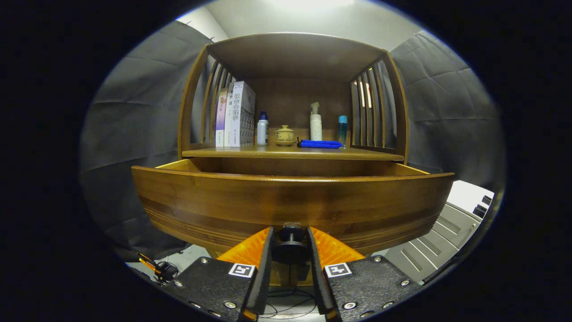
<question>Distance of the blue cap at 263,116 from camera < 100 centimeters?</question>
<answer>yes</answer>
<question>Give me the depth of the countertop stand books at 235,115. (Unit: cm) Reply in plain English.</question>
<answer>The depth is 40.2 centimeters.</answer>
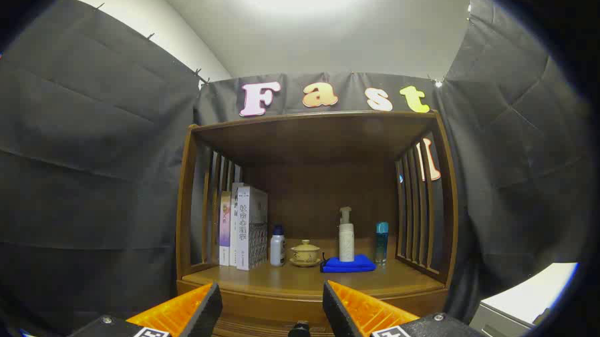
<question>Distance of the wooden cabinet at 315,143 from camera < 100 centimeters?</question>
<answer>yes</answer>
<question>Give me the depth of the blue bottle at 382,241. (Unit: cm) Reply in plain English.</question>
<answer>The depth is 56.8 centimeters.</answer>
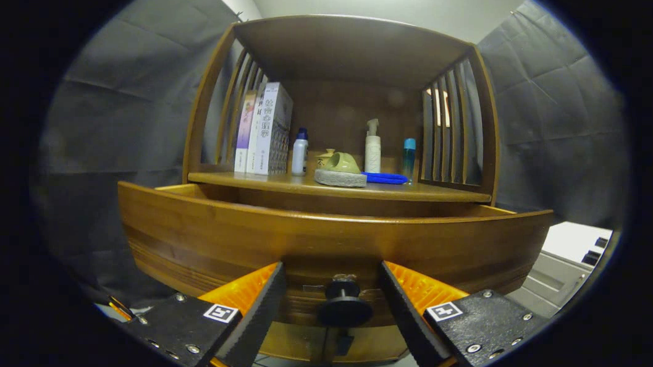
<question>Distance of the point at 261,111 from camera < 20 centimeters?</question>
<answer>no</answer>
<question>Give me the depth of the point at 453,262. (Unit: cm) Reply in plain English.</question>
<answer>The depth is 14.6 centimeters.</answer>
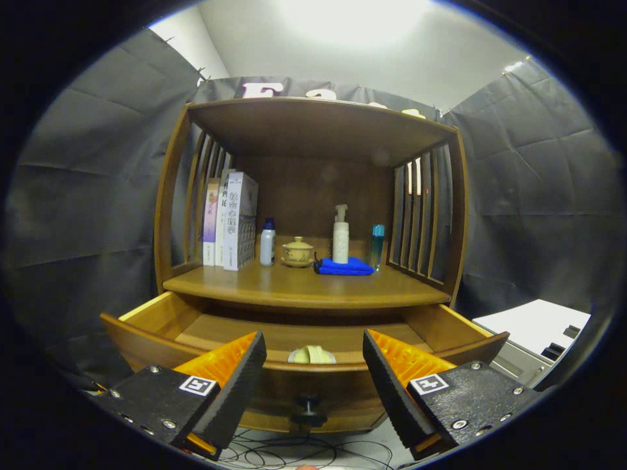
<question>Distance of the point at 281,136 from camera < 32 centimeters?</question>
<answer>no</answer>
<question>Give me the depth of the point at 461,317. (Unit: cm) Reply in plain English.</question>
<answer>The depth is 26.7 centimeters.</answer>
